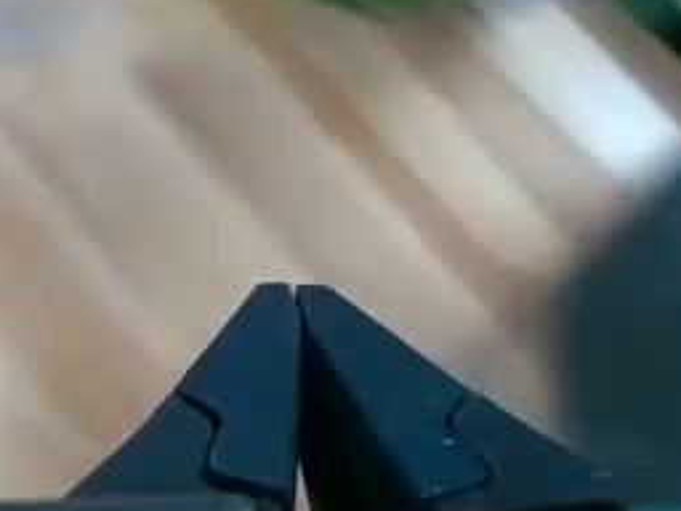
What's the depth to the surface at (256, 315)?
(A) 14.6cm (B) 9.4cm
B
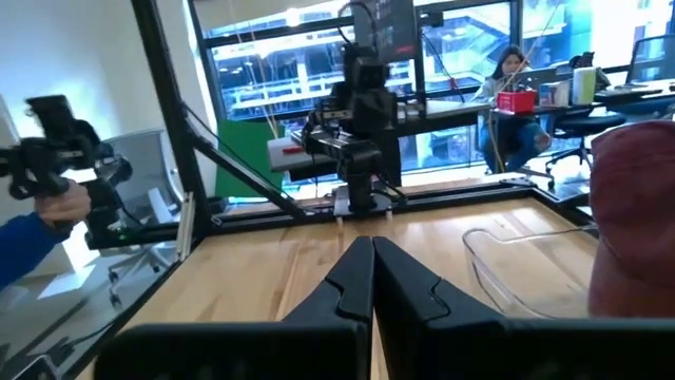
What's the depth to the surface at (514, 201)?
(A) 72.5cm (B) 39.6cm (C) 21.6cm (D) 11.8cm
A
